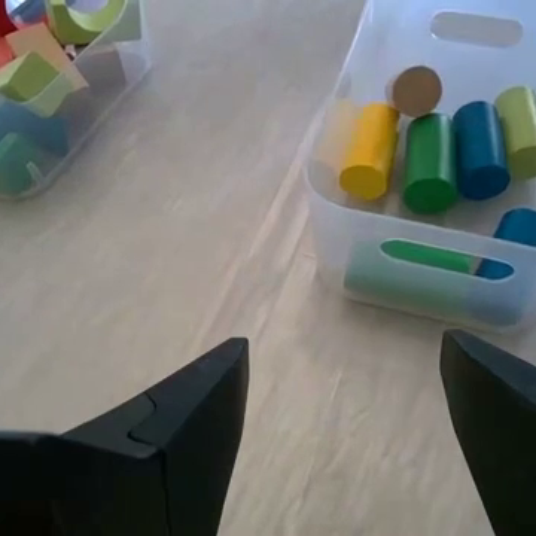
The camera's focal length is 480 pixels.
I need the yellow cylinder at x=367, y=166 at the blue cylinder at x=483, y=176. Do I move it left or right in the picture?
Right
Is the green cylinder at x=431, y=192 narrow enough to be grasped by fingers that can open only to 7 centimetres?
Yes
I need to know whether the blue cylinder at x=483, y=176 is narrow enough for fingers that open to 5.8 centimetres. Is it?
Yes
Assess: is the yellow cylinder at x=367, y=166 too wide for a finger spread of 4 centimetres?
No
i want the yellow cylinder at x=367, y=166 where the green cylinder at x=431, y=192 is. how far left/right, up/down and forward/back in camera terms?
3.6 centimetres to the right; 1.6 centimetres down; 0.5 centimetres back
